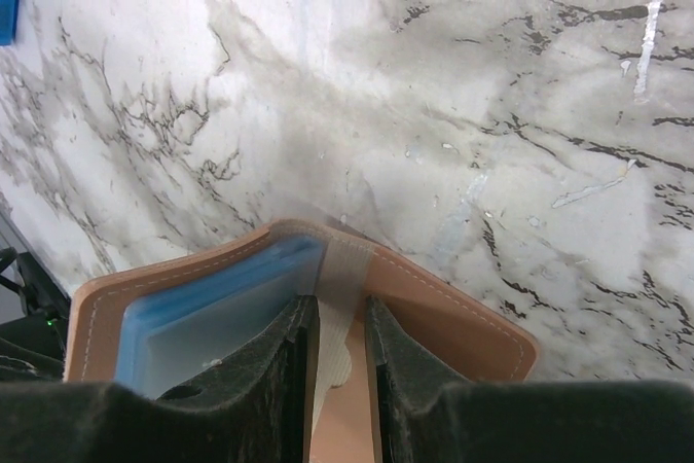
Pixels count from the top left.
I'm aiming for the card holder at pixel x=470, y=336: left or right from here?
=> right
